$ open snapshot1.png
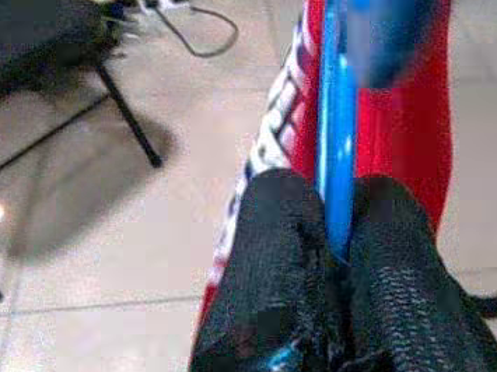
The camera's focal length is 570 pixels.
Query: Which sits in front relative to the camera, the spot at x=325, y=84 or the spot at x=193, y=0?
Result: spot at x=325, y=84
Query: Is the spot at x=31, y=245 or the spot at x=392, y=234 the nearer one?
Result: spot at x=392, y=234
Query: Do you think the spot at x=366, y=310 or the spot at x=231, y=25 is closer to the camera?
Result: spot at x=366, y=310
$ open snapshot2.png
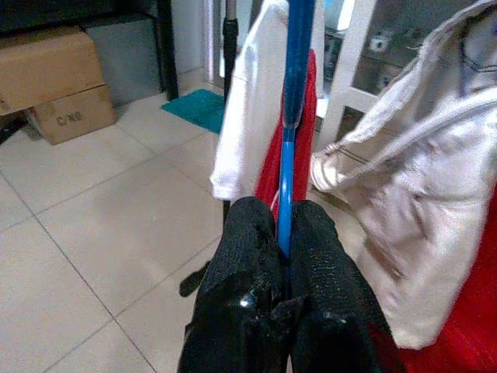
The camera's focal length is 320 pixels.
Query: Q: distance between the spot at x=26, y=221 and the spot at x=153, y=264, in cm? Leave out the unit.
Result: 48.5
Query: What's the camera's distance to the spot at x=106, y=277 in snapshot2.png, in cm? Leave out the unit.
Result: 91.5
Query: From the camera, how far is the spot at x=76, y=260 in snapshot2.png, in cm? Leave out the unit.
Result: 94.6
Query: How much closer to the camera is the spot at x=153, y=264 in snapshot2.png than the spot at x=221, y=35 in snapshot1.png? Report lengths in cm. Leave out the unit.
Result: 44.3
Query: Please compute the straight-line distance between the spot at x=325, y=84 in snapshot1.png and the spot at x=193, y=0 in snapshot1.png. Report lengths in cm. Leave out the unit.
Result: 150.6
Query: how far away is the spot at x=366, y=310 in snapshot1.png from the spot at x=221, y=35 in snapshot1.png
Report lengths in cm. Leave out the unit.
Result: 138.6
